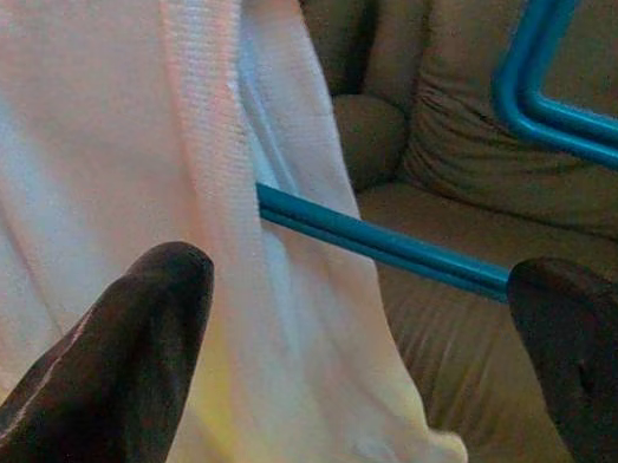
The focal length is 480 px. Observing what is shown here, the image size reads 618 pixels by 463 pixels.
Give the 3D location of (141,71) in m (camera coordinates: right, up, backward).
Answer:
(-0.045, 0.043, -0.131)

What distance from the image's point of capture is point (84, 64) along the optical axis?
0.138m

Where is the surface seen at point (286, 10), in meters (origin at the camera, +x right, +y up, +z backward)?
(-0.006, 0.056, -0.122)

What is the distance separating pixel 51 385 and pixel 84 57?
10.8cm

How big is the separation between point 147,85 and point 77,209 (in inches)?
2.11

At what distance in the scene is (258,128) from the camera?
5.25 inches

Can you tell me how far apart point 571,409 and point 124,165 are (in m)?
0.131

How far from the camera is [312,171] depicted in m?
0.137

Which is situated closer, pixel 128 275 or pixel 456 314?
pixel 128 275

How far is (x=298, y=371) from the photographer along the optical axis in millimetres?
158

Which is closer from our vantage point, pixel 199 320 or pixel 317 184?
pixel 199 320

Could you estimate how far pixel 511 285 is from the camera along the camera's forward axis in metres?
0.101

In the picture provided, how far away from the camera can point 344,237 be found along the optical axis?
13.4cm

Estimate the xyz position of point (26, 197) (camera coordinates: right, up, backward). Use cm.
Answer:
(-9.3, 1.1, -16.1)

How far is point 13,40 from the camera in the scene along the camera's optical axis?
0.143 metres

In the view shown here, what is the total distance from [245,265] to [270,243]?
0.038 ft

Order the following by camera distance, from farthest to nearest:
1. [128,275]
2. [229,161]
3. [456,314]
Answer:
[456,314] > [229,161] > [128,275]

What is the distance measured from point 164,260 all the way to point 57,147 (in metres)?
0.088

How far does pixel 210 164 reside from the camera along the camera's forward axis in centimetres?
12.6

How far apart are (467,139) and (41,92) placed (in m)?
0.916

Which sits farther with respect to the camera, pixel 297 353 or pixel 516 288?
pixel 297 353

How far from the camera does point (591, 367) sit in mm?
71

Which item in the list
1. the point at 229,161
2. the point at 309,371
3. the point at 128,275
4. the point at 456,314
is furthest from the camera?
the point at 456,314
